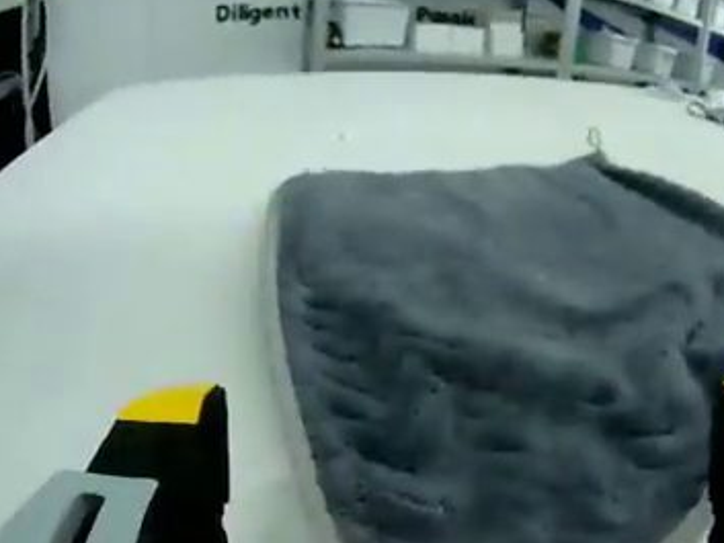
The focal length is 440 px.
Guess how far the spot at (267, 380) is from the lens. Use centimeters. It's 18.8 cm away.
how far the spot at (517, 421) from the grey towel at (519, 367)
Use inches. Approximately 1.1 in.
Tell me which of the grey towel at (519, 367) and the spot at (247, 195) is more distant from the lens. the spot at (247, 195)
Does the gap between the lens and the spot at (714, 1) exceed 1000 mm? Yep.
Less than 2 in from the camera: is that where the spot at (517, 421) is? Nope.
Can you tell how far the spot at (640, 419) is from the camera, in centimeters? About 13.8 cm from the camera.
